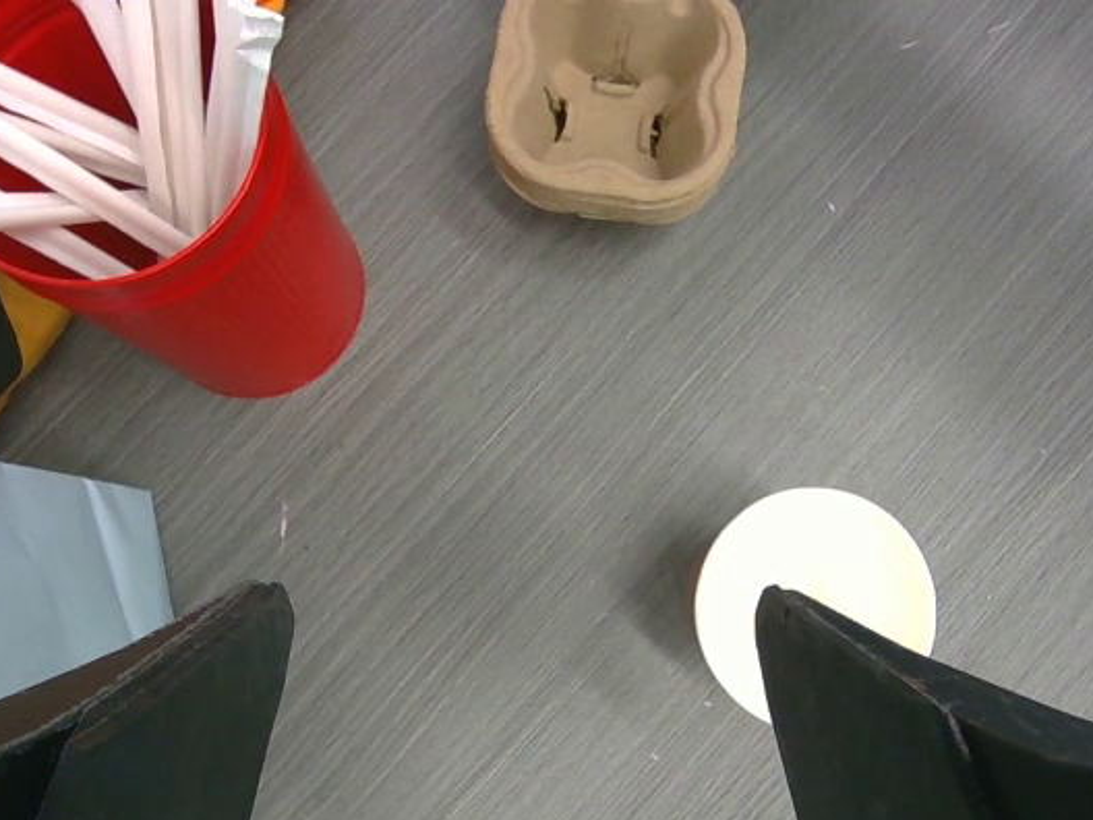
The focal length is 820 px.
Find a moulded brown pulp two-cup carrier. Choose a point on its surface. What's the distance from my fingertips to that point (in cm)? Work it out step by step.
Where the fingertips would meet: pixel (521, 601), depth ≈ 14.9 cm
Moulded brown pulp two-cup carrier: pixel (613, 94), depth ≈ 37.7 cm
Ahead = object depth - fingertip depth = 37.7 - 14.9 = 22.8 cm
Right of the fingertips ≈ 3.8 cm
Down from the fingertips ≈ -20.8 cm
Distance = √(ahead² + right² + down²) = √(22.8² + 3.8² + (-20.8)²) = 31.1 cm
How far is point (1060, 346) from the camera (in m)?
0.397
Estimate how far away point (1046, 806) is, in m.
0.067
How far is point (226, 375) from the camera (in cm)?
34.6
